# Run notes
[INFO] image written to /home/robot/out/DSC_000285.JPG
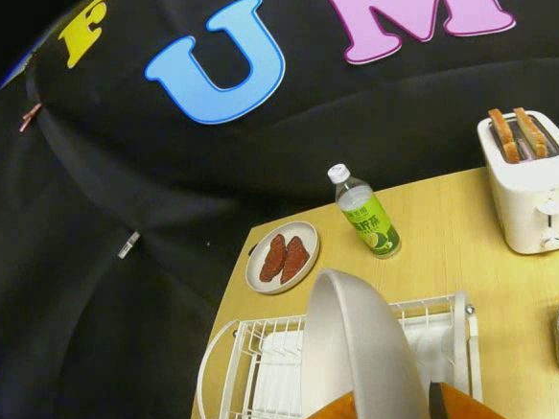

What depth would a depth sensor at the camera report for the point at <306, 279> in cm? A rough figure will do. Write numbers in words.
Sixty-two centimetres

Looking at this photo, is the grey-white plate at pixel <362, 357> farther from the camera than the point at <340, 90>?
No

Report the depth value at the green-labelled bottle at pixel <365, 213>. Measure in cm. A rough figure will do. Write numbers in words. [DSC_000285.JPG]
Forty-seven centimetres

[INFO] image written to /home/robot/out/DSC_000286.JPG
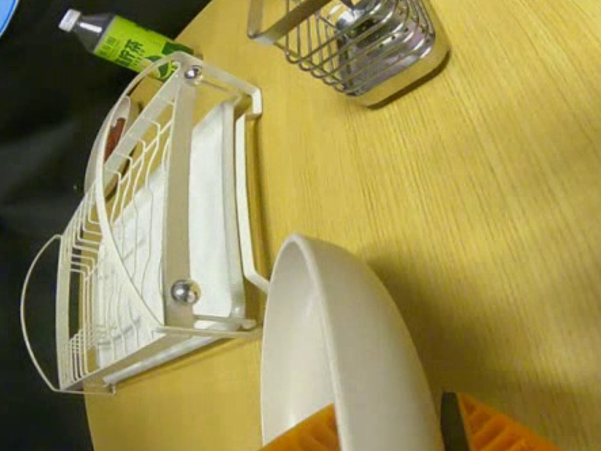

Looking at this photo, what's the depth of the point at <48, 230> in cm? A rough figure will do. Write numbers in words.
One hundred four centimetres

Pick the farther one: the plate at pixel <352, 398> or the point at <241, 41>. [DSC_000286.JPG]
The point at <241, 41>

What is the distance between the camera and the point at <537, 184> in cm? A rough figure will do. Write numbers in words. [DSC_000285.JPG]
Twenty-seven centimetres

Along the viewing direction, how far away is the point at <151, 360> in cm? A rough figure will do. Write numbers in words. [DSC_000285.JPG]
Seventy-nine centimetres

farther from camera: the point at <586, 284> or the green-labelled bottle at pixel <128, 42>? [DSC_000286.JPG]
The green-labelled bottle at pixel <128, 42>

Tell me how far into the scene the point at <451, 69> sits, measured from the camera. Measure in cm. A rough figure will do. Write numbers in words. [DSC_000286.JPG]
Twenty-three centimetres

